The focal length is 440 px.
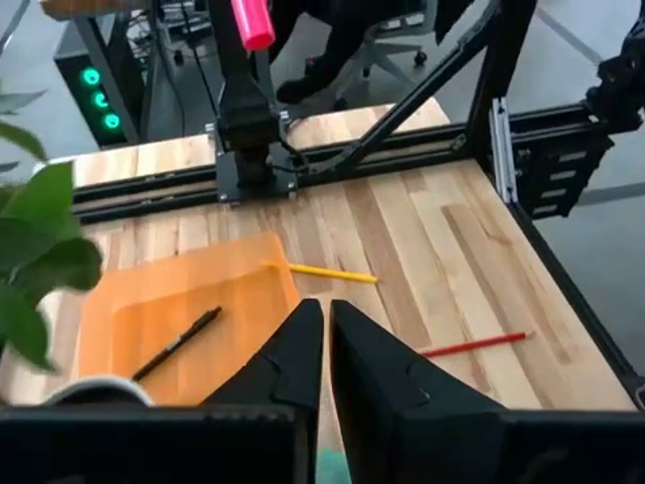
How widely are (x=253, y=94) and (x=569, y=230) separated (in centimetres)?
150.2

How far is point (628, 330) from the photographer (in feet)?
4.661

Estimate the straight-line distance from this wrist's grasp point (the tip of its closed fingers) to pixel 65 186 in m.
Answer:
0.129

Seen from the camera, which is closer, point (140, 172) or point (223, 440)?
point (223, 440)

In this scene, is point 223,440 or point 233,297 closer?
point 223,440

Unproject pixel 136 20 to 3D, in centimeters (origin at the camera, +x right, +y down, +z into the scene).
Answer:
(-97.8, -116.2, 221.5)

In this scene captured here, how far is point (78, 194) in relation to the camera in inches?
26.83

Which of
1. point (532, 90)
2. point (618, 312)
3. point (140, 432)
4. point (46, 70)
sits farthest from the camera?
point (46, 70)

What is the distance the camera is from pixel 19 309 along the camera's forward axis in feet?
0.510

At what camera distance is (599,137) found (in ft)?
2.452

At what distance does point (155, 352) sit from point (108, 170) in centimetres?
38.0

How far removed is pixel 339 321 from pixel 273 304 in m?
0.481

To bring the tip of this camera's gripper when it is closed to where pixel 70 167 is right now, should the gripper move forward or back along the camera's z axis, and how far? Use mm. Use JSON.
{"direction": "forward", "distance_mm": 59}

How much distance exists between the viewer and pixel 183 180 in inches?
27.62

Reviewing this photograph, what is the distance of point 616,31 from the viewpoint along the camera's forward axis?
8.480ft

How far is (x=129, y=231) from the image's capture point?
65.1 centimetres

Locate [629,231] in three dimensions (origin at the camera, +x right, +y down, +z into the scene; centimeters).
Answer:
(112.1, -3.7, 166.4)

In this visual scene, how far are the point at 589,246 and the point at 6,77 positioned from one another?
10.653 feet

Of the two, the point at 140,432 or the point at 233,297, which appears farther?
the point at 233,297

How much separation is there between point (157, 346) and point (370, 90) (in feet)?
6.899

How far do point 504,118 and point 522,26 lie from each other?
0.426 ft

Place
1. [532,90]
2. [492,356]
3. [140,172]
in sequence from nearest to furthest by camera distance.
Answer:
[492,356] → [140,172] → [532,90]

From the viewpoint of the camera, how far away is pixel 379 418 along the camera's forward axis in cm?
6.9

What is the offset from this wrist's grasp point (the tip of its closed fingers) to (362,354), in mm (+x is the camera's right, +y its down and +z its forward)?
(5, 0, -33)

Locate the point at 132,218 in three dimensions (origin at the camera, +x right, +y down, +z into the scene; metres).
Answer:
(-0.302, -0.037, 0.670)

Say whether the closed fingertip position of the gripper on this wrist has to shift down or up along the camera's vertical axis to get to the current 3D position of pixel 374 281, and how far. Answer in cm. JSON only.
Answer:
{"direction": "down", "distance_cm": 3.2}

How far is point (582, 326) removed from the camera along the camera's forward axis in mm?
536
